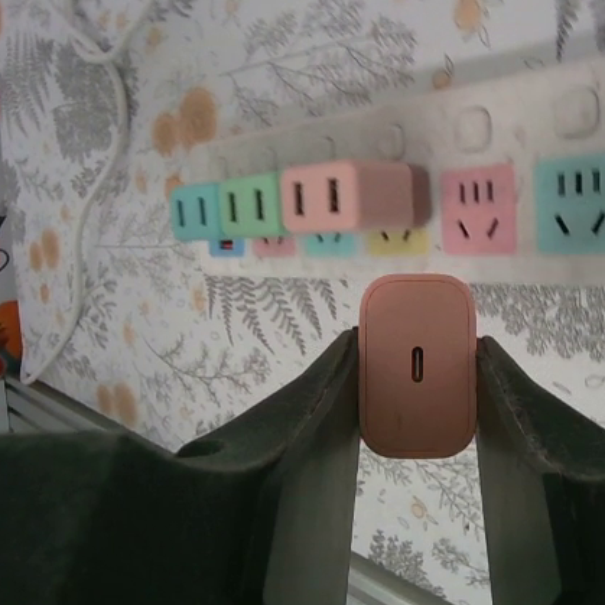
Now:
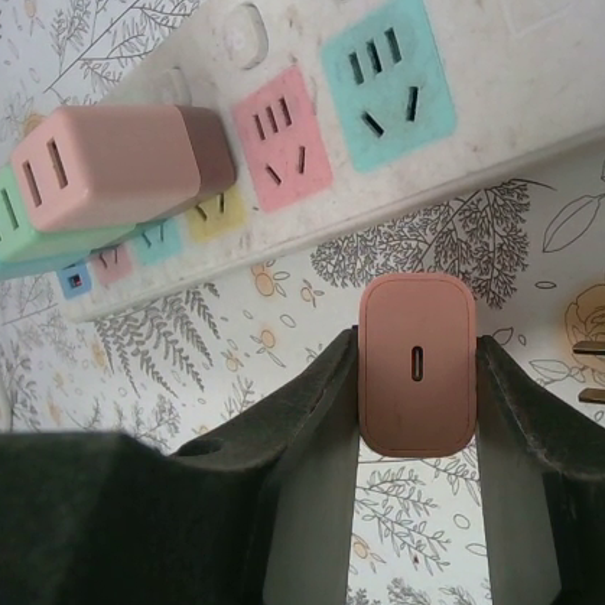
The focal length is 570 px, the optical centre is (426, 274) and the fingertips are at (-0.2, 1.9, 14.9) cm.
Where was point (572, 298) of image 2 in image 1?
out of view
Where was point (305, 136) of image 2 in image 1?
[501, 213]
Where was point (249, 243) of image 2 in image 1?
[423, 269]
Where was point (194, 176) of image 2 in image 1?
[408, 218]
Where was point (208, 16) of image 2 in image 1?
[443, 103]
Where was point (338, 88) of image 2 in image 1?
[541, 192]
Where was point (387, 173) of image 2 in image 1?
[563, 261]
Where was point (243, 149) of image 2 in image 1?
[441, 203]
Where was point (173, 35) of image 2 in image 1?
[389, 91]
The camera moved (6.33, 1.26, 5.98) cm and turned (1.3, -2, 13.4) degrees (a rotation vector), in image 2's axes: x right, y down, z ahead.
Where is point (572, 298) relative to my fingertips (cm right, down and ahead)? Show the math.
In image 1: out of view, so can't triangulate
Depth by eye ≈ 15.3 cm
Right of the camera = (x - centre x) · depth / focal length = (572 - 426) · 15.3 / 570 = 3.9 cm
Down from the camera = (y - centre y) · depth / focal length = (298 - 274) · 15.3 / 570 = 0.6 cm
From the fingertips = (right, down, depth) - fingertips = (3.9, 0.6, 15.3) - (-0.2, 1.9, 14.9) = (4.1, -1.3, 0.4) cm
Is that point where the fingertips would close? maybe
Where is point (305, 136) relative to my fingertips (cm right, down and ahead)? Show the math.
In image 1: (501, 213)
Lens distortion: small
Without the rotation = (501, 213) rotated by (-1.3, 2, -13.4) degrees = (506, 208)
Parallax in x = 506 - 305 = 201 px
Pixels from centre = 506 - 426 = 80 px
Depth = (focal length · move right - pixels from centre · move ahead) / parallax = (570 · 6.33 - 80 · 5.98) / 201 = (3608.1 - 478.4) / 201 = 3129.7 / 201 = 15.6 cm
Right of the camera = (x - centre x) · depth / focal length = (305 - 426) · 15.6 / 570 = -3.3 cm
Down from the camera = (y - centre y) · depth / focal length = (136 - 274) · 15.6 / 570 = -3.8 cm
From the fingertips = (right, down, depth) - fingertips = (-3.3, -3.8, 15.6) - (-0.2, 1.9, 14.9) = (-3.1, -5.7, 0.7) cm
Is that point where the fingertips would close? no
